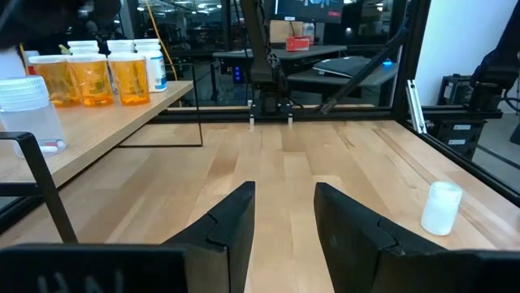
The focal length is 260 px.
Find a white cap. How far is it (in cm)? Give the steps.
Location: (24, 94)
Opposite edges: (21, 77), (25, 109)
Size in the image = sqrt((25 - 21)^2 + (109 - 77)^2) = 32 px
Actual size ≈ 2.8 cm
Distance = focal length * actual size / size in the image = 260 * 2.8 / 32 = 22.8 cm
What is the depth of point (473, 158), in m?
0.67
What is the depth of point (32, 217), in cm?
36.9
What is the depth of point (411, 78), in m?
0.67
